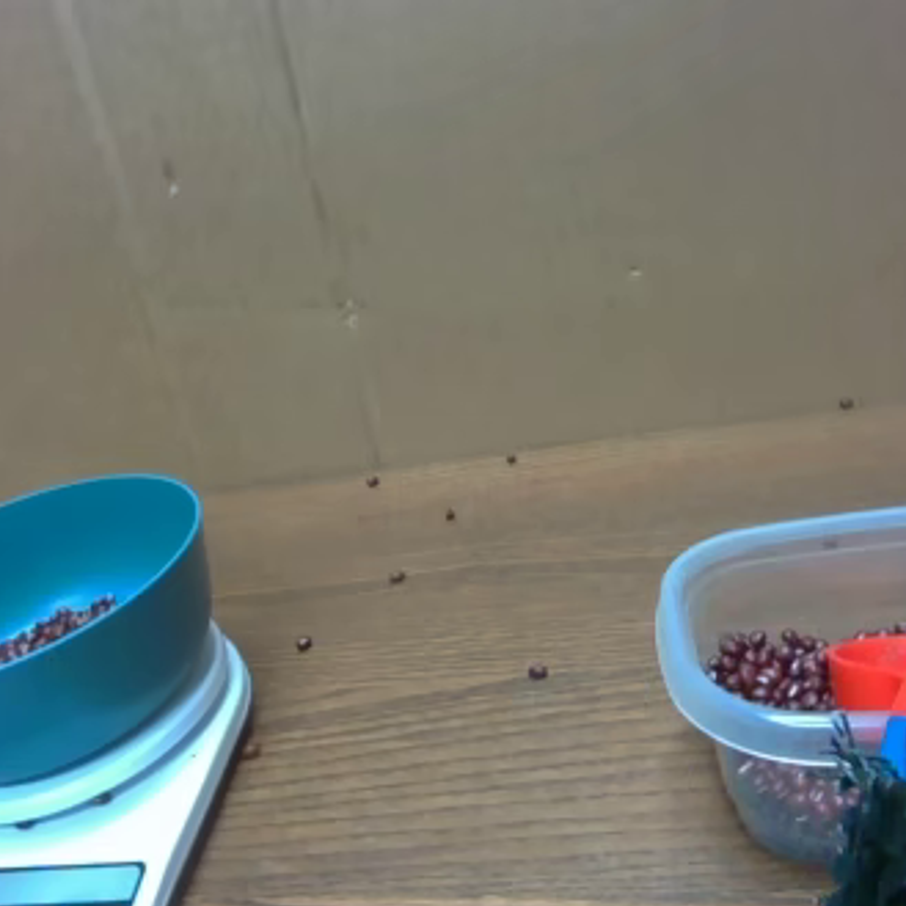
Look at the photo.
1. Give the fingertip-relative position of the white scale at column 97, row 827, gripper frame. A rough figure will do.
12 cm to the left, 19 cm down and 18 cm forward.
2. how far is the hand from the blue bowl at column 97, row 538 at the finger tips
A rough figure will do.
39 cm.
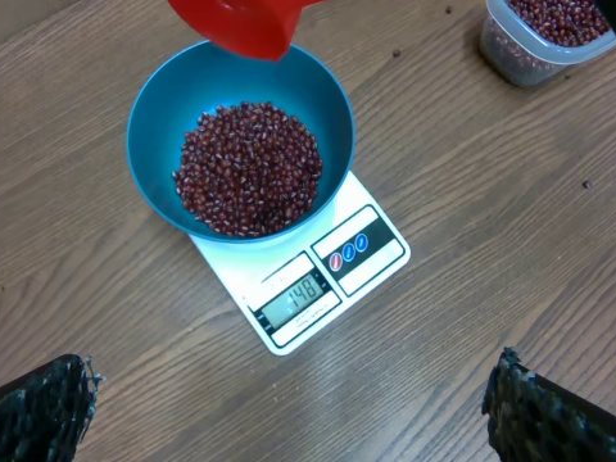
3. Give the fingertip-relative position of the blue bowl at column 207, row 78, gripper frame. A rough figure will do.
7 cm to the left, 3 cm up and 30 cm forward.
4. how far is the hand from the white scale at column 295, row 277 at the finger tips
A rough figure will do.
26 cm.
